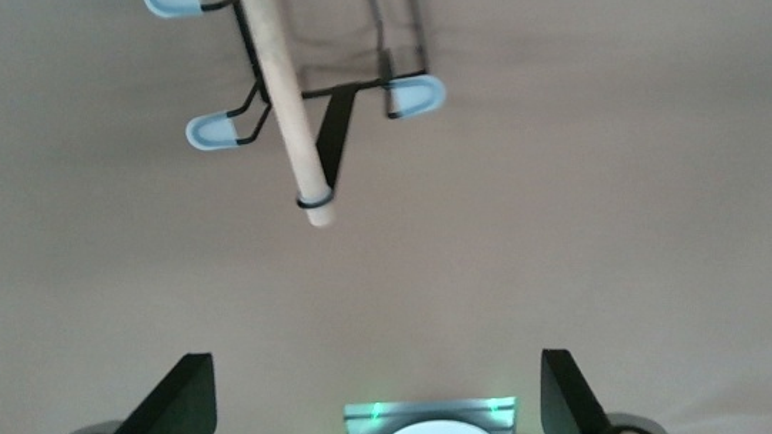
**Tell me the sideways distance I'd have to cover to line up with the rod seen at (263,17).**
About 5.3 centimetres left, I think.

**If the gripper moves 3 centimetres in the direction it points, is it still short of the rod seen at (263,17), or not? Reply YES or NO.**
YES

